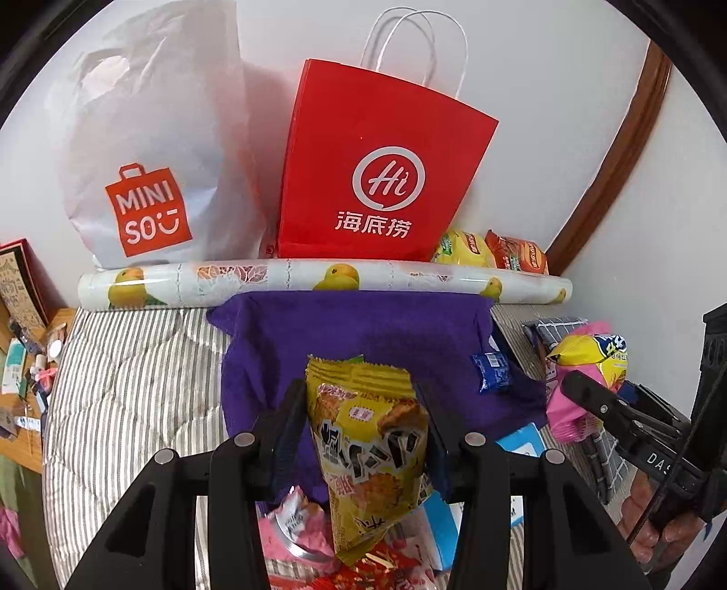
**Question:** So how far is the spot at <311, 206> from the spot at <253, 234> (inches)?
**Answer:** 3.2 inches

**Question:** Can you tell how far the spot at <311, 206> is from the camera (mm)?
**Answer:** 297 millimeters

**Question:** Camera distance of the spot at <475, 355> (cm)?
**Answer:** 34.7 centimeters

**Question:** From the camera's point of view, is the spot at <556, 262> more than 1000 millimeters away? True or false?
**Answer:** False

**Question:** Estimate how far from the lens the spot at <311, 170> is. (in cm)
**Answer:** 26.0 centimeters

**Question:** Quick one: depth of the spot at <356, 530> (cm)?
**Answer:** 8.2 centimeters

